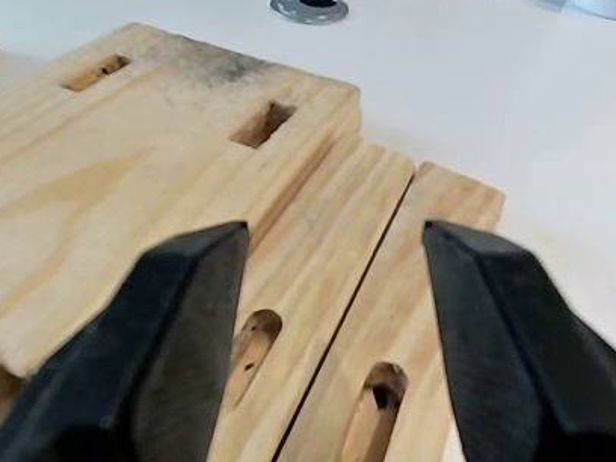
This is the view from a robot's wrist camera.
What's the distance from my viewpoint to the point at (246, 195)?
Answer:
15.7 centimetres
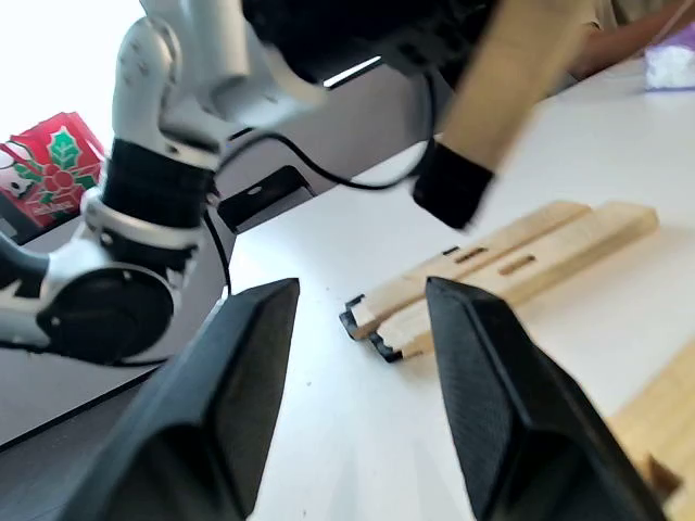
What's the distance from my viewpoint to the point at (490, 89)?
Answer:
10.4 centimetres
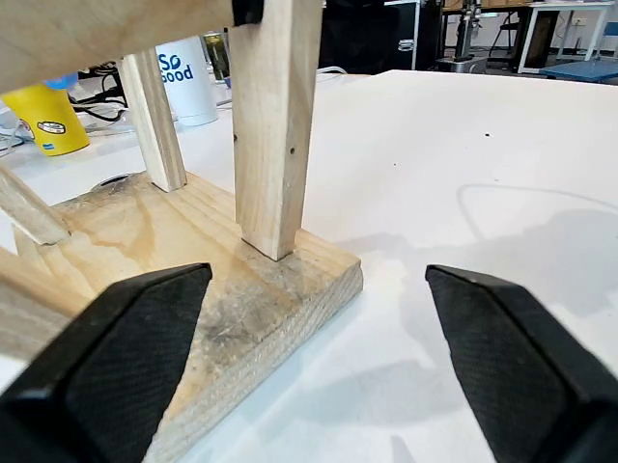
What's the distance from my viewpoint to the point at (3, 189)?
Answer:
15.3 centimetres
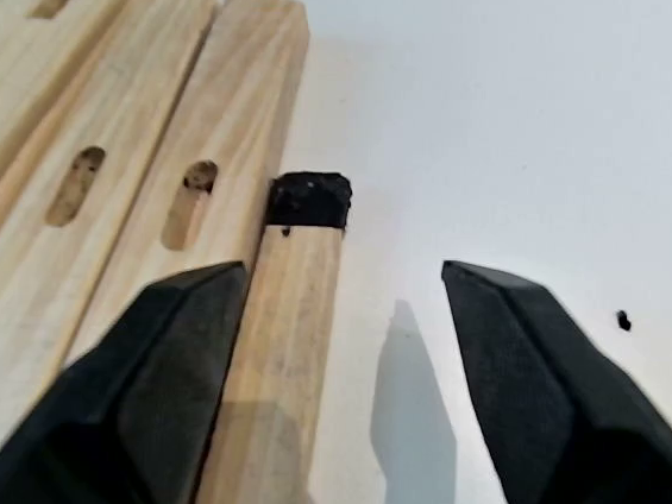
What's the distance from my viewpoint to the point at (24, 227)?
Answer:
11.2 centimetres
